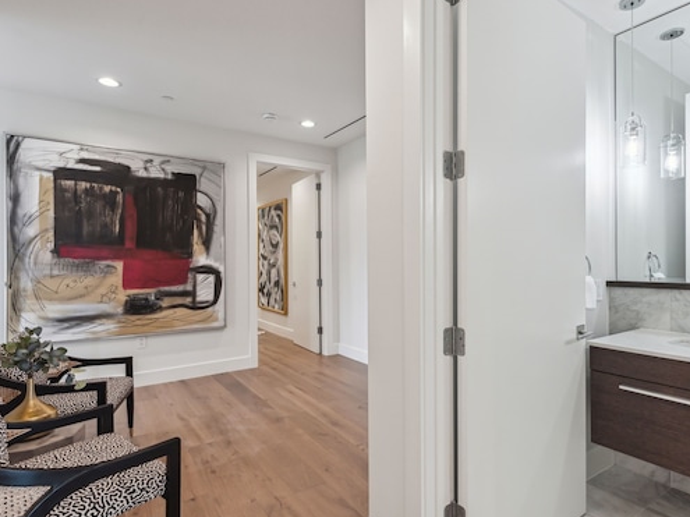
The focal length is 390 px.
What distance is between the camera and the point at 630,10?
2112mm

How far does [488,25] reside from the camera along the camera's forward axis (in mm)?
1390

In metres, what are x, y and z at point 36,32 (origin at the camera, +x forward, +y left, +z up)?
(2.59, 1.91, 1.41)

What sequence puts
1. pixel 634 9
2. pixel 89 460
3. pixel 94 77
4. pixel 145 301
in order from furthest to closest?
1. pixel 145 301
2. pixel 94 77
3. pixel 634 9
4. pixel 89 460

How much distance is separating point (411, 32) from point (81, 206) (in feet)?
11.2

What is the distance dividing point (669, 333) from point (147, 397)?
3947 millimetres

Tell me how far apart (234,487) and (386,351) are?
136 centimetres

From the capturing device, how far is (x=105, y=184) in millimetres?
3701

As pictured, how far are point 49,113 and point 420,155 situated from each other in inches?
145

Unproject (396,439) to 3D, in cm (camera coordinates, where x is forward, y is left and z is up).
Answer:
(143, -19, -66)

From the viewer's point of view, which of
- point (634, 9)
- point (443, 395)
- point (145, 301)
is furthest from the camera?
point (145, 301)

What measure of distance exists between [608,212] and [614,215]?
2.4 inches

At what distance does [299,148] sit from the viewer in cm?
487

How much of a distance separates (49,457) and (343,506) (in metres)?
1.30

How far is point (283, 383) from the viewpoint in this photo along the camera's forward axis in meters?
3.96

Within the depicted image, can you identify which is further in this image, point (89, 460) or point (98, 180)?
point (98, 180)

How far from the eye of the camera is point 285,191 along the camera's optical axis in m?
6.28

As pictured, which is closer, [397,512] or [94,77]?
[397,512]

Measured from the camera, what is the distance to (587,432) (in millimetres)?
2024

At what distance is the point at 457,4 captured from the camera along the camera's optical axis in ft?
4.47

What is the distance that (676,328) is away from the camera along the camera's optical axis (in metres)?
2.03

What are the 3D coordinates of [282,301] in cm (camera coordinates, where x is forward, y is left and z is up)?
(637, 99, -69)

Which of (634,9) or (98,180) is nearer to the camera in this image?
(634,9)
